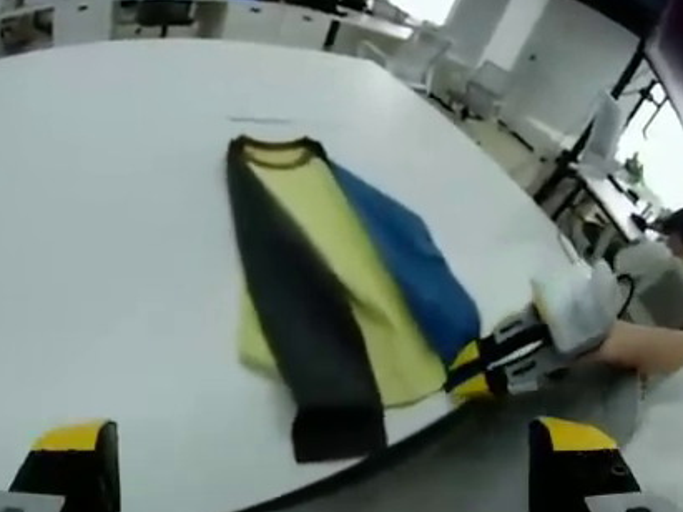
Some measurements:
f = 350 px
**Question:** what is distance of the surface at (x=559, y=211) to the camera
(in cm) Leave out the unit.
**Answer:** 183.0

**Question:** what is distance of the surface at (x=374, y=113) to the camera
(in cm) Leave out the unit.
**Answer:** 83.7

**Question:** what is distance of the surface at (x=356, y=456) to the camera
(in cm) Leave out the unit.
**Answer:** 27.0

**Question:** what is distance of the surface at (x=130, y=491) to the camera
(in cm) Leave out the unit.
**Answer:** 18.4

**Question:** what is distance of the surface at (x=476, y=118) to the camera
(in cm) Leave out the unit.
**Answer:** 429.3

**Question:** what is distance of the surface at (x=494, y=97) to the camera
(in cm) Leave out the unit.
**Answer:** 312.6

